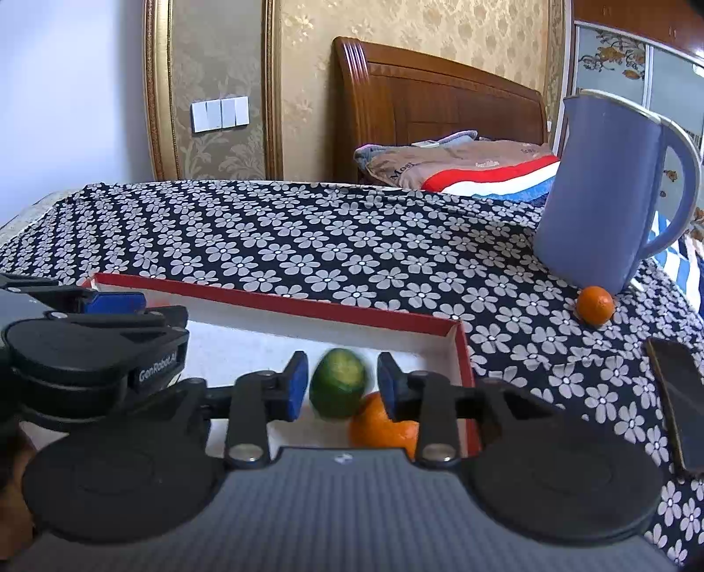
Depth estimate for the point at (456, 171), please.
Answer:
949 millimeters.
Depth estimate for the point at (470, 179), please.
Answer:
940 millimeters.
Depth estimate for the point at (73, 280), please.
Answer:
296 millimeters.
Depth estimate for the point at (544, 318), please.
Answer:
274 millimeters.
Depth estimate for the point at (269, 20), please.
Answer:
752 millimeters.
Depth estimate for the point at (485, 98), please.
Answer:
1424 millimeters.
